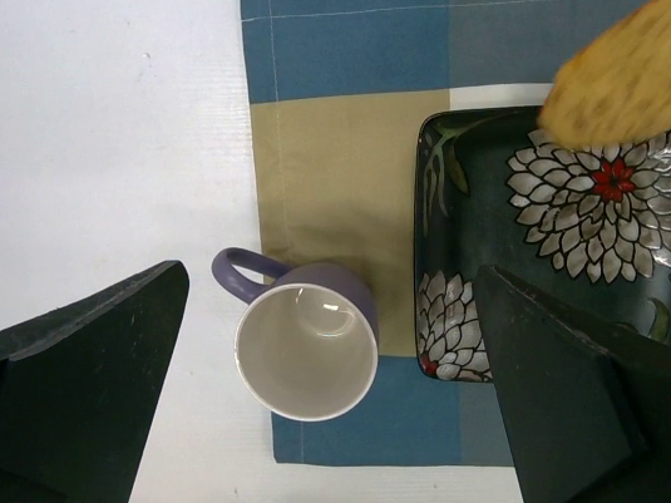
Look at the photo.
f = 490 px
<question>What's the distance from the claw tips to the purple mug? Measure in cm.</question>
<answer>20.8cm</answer>
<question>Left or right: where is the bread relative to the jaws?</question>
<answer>right</answer>
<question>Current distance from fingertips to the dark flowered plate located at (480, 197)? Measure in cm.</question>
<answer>21.9cm</answer>
